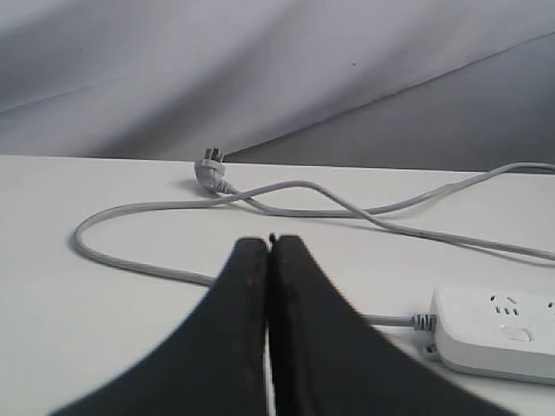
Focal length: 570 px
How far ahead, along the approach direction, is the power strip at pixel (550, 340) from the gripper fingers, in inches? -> 8.8 in
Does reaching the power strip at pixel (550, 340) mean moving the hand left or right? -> right
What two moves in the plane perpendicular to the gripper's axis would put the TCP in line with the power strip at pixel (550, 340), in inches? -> right 7.6 in / down 7.5 in
